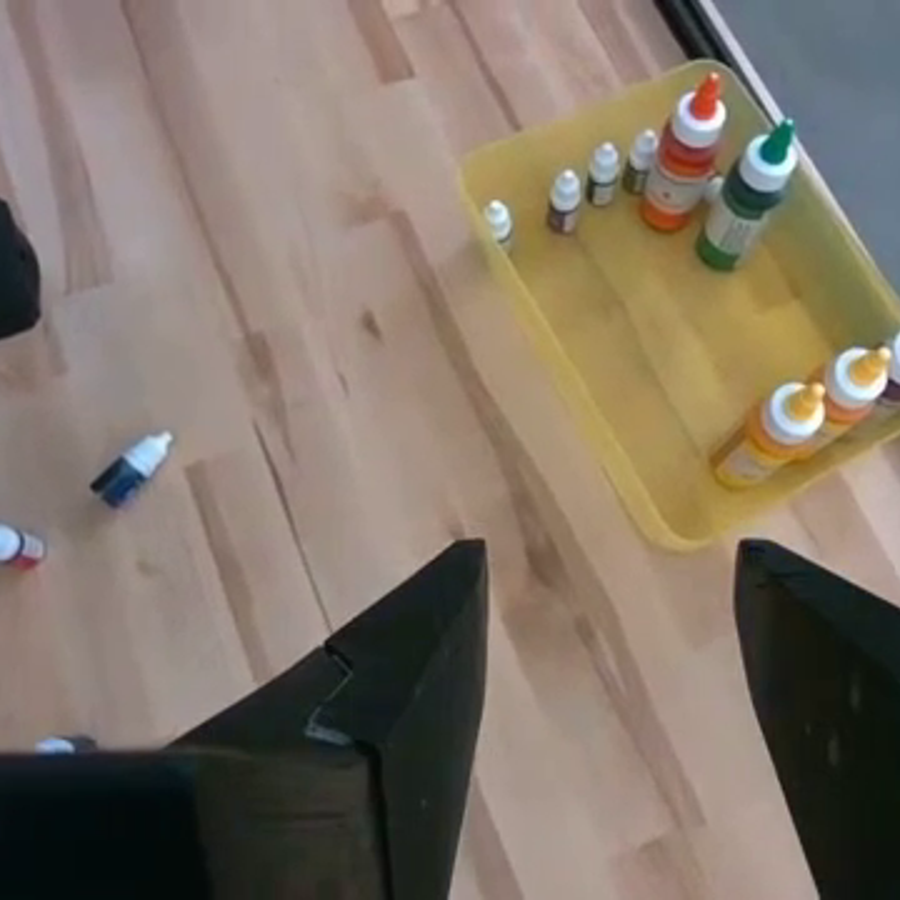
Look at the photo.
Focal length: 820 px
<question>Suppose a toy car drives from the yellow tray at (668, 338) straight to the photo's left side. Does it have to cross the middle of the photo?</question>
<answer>yes</answer>
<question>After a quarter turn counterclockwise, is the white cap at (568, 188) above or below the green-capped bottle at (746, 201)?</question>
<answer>below</answer>
